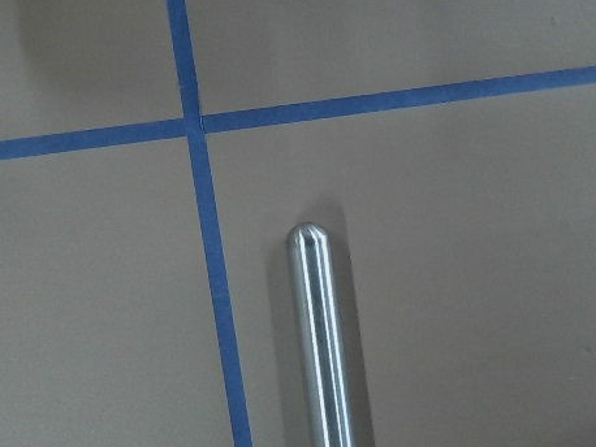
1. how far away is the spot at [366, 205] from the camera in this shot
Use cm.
33.4 cm
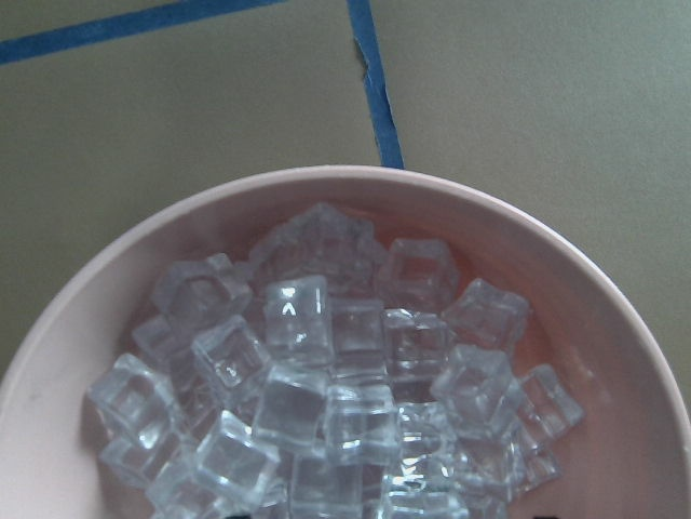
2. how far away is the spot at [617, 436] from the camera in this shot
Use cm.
16.7 cm
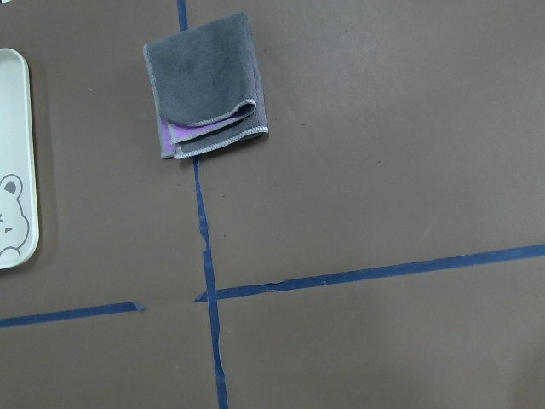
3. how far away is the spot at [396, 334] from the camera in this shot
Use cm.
35.4 cm
